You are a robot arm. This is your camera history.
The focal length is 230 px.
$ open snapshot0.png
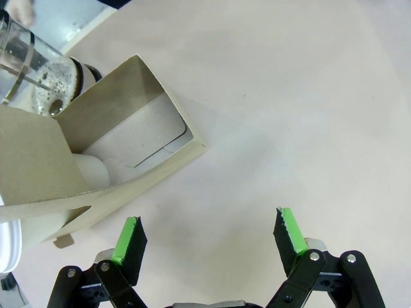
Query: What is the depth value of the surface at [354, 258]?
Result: 8.1 cm.
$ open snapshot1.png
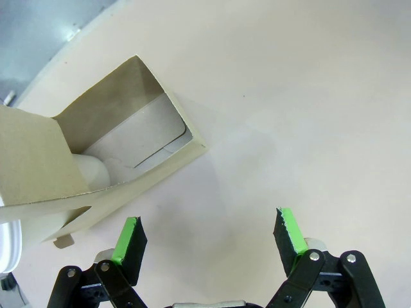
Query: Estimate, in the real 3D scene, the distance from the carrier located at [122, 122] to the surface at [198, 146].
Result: 10.7 cm.
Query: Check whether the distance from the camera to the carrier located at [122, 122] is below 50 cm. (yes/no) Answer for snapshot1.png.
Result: Yes.
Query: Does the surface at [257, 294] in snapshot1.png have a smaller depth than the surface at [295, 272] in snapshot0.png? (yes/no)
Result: No.
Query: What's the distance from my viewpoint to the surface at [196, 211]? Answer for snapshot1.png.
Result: 24.0 cm.
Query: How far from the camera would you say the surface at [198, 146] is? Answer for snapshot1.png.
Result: 20.9 cm.
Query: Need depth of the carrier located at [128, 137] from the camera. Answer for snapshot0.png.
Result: 25.7 cm.
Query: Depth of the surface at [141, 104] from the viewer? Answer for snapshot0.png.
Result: 24.7 cm.
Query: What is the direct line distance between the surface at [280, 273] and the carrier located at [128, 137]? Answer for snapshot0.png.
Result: 22.7 cm.
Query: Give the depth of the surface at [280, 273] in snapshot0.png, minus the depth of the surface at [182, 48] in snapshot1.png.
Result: -3.6 cm.
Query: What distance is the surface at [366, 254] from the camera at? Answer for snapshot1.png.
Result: 20.8 cm.
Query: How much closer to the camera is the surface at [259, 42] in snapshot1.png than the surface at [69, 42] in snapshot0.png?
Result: 112.2 cm.
